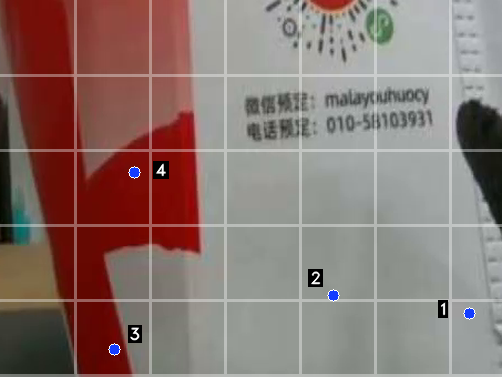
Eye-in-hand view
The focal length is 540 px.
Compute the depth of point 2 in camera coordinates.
17.5 cm.
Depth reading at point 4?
17.9 cm.
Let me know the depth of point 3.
19.0 cm.
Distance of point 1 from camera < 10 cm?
No.
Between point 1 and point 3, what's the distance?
11.6 cm.
